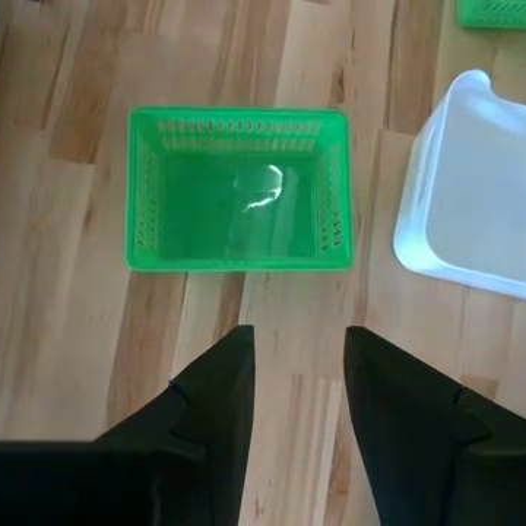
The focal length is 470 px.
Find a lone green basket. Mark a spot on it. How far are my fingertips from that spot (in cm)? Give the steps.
Where the fingertips would meet: pixel (309, 349), depth ~ 11.0 cm
Lone green basket: pixel (238, 190), depth ~ 38.0 cm
Forward = object depth - fingertip depth = 38.0 - 11.0 = 27.0 cm
Right of the fingertips ~ -3.1 cm
Down from the fingertips ~ -8.0 cm
Straight-line distance = sqrt(forward**2 + right**2 + down**2) = sqrt(27.0**2 + (-3.1)**2 + (-8.0)**2) = 28.3 cm
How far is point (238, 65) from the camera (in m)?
0.392
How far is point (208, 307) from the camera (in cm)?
36.8
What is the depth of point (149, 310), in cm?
36.4
